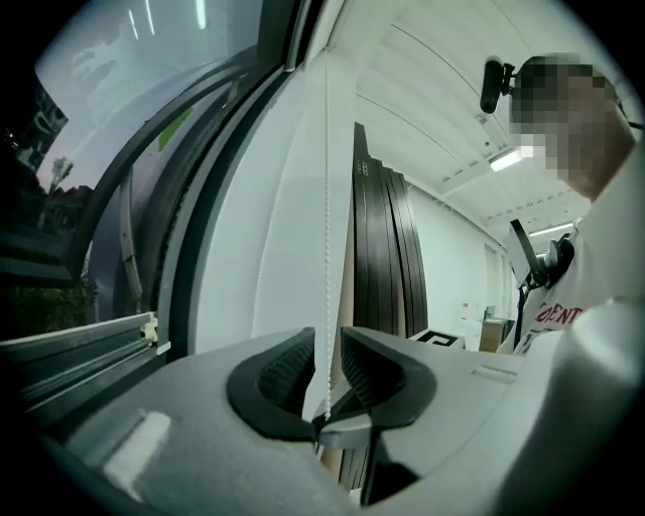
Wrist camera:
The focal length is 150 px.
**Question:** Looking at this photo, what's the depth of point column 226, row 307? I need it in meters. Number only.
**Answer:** 0.221

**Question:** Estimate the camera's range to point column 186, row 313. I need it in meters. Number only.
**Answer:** 0.174

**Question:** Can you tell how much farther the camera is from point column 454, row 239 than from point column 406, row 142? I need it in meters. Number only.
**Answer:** 0.654

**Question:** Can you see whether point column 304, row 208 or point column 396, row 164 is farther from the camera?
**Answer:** point column 396, row 164

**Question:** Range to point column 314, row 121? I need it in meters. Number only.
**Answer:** 0.331

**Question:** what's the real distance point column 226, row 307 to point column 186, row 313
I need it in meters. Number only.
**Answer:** 0.063

